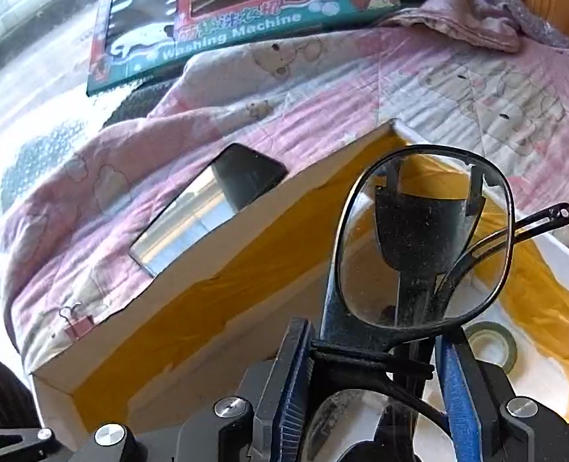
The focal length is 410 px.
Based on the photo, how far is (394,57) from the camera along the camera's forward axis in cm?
50.3

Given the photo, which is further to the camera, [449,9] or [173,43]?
[173,43]

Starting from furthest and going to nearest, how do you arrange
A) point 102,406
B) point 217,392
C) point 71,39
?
point 71,39 > point 217,392 > point 102,406

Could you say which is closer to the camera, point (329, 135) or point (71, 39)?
point (329, 135)

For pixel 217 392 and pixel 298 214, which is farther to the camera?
pixel 217 392

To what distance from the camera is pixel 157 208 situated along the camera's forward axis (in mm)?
442

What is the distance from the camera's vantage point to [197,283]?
26.8 centimetres

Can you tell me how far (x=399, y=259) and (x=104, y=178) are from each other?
1.428ft

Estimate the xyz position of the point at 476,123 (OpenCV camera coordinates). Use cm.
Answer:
(21.2, -12.3, 41.1)

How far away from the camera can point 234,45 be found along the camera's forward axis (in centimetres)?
51.6

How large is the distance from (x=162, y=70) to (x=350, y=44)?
26.5cm

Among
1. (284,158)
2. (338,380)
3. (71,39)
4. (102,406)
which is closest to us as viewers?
(338,380)

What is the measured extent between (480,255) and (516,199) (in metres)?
0.288

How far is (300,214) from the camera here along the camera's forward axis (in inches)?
11.19

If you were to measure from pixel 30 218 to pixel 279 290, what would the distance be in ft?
1.120

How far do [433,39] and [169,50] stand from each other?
1.238 feet

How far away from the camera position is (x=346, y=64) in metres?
0.511

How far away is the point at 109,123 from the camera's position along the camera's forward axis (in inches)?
20.42

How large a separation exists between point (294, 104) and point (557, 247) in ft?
1.217

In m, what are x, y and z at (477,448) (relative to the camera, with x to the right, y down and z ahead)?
(0.036, 0.044, 0.067)

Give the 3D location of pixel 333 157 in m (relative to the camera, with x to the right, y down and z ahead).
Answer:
(0.031, -0.048, 0.263)

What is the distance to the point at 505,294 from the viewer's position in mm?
266

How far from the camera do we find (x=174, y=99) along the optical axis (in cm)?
51.1
